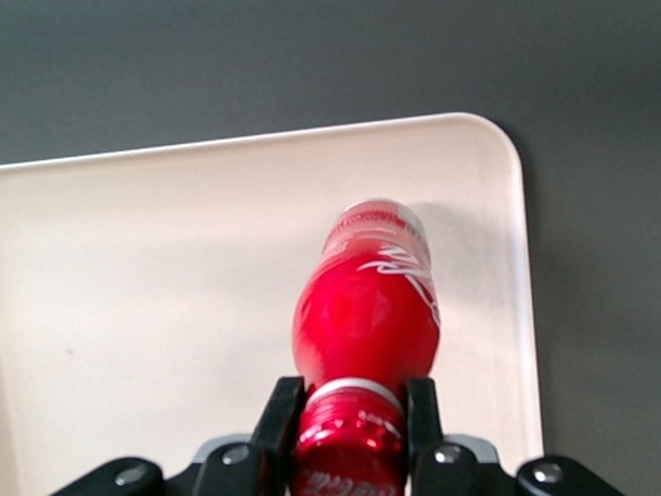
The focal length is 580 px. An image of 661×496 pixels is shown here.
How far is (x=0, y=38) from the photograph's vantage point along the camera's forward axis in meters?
0.379

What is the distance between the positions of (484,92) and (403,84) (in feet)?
0.146

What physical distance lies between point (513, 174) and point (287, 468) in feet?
0.732

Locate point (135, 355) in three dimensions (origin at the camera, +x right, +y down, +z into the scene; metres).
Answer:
(-0.122, 0.068, 0.383)

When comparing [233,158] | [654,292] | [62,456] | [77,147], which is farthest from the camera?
[62,456]

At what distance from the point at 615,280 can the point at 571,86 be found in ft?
0.348

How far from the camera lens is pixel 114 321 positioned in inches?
15.10

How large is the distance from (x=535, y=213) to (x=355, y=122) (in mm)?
111

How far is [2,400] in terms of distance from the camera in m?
0.417

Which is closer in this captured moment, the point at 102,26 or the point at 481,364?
the point at 481,364

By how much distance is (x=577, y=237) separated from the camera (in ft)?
0.977

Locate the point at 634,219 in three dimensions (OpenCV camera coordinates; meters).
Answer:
(0.159, -0.015, 0.288)

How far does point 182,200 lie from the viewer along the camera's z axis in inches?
14.09

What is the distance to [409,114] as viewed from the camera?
0.313m

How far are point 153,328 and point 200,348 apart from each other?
0.033 meters

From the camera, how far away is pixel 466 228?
0.312 metres

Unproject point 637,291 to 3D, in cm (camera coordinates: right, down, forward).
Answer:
(16.3, 2.3, 29.3)

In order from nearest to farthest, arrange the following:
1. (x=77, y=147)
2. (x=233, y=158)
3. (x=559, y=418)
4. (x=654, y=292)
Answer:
(x=654, y=292), (x=559, y=418), (x=233, y=158), (x=77, y=147)

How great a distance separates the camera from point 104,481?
10.9 centimetres

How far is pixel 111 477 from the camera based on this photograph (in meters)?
0.110

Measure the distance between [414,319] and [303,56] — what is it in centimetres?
21.2

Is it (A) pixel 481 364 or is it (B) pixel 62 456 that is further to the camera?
(B) pixel 62 456

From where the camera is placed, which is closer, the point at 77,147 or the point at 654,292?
the point at 654,292
